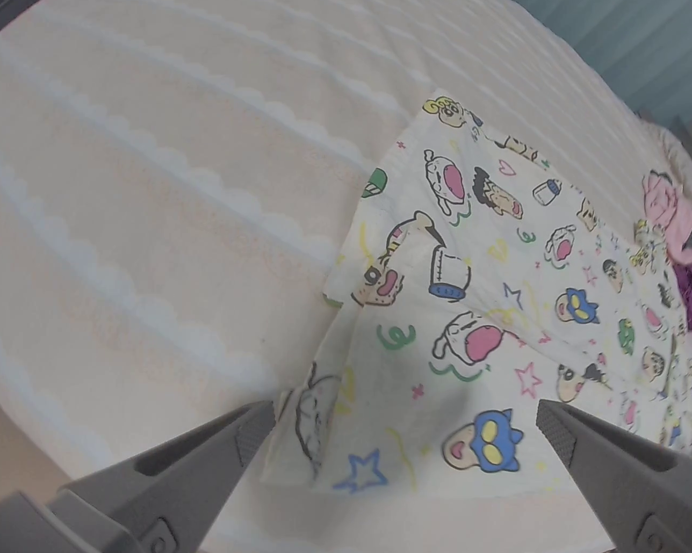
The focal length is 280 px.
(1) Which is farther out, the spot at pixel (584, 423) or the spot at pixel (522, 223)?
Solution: the spot at pixel (522, 223)
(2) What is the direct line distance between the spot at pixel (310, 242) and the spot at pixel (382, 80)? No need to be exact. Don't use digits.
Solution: one hundred eighty-eight millimetres
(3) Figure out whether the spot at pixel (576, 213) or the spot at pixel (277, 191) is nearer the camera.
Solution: the spot at pixel (277, 191)
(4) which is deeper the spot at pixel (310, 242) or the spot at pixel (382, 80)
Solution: the spot at pixel (382, 80)
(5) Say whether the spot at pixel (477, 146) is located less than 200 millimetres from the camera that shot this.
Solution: no
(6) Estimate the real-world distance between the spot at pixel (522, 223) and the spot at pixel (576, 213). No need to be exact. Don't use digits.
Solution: ninety-eight millimetres
